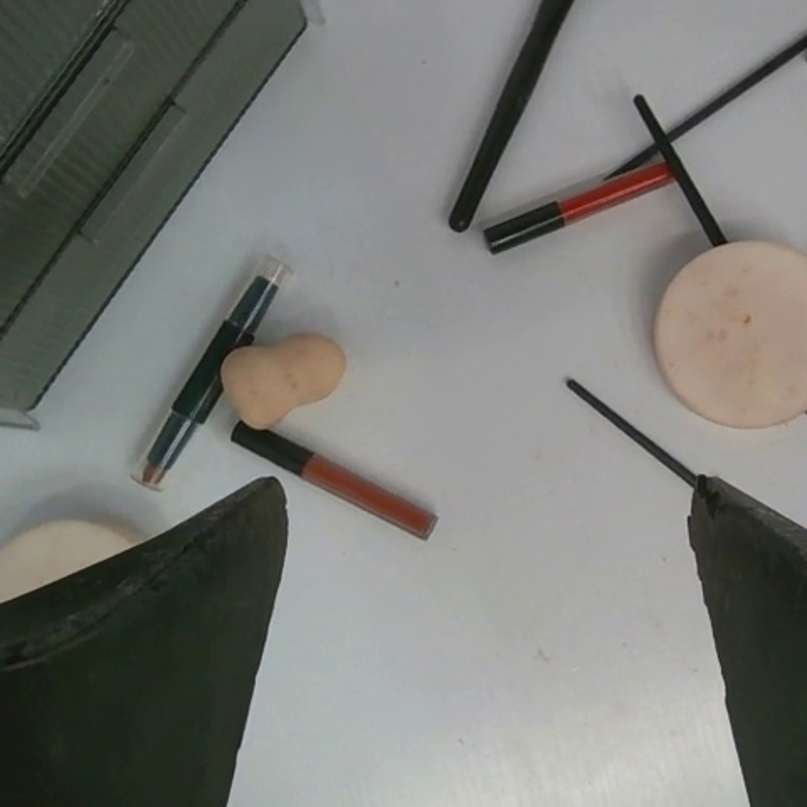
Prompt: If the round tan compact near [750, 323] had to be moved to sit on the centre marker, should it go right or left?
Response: left

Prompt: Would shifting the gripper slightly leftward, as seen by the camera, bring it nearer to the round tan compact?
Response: no

